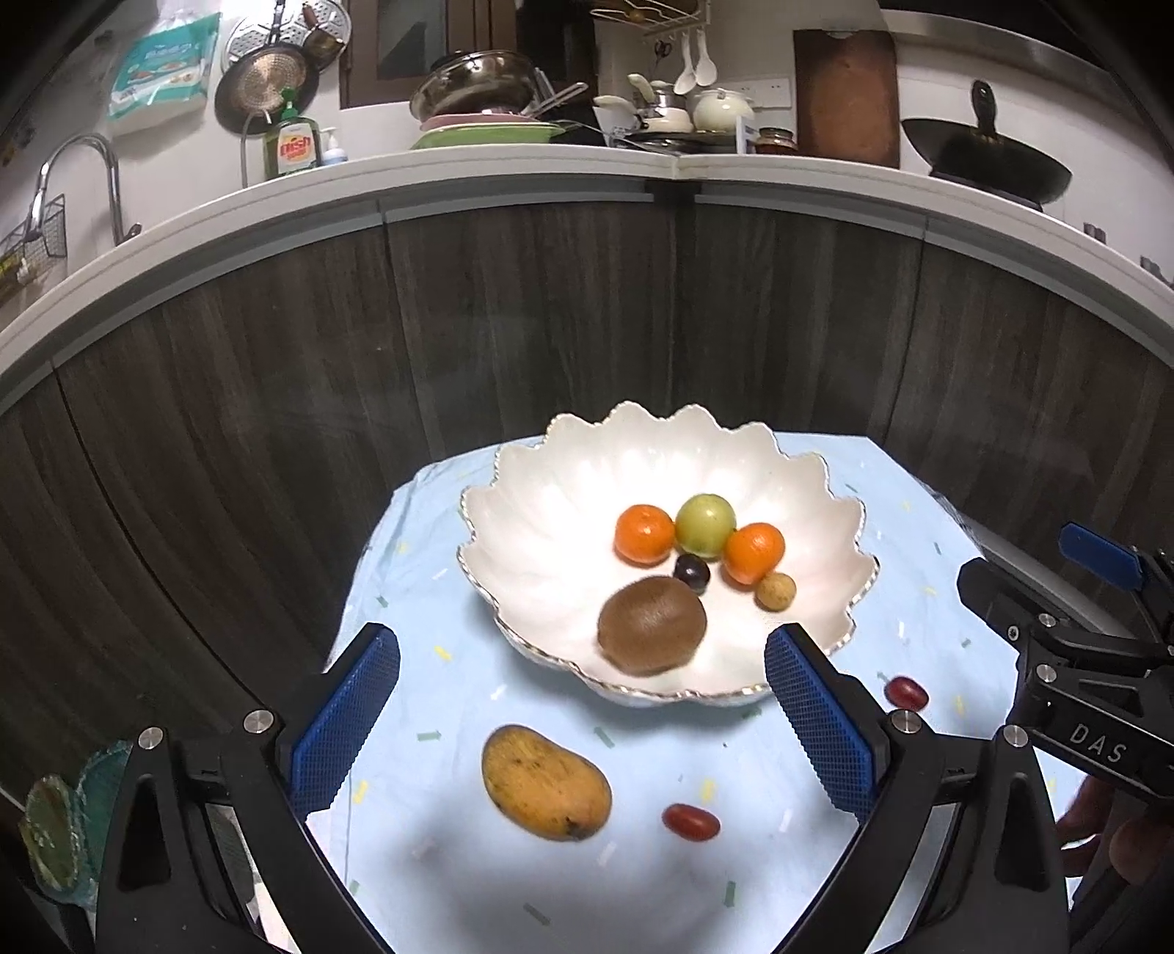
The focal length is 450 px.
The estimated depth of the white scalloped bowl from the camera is thirteen inches.
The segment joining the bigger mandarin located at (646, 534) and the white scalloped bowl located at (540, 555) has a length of three inches.
